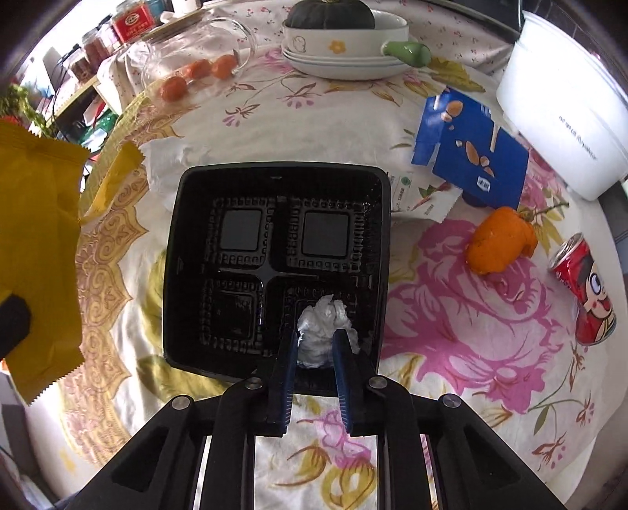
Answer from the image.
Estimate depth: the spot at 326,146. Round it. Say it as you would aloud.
Eighteen centimetres
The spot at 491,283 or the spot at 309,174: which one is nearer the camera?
The spot at 309,174
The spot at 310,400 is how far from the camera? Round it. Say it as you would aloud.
Thirteen centimetres
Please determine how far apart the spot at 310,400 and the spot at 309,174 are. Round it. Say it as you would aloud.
Thirteen centimetres
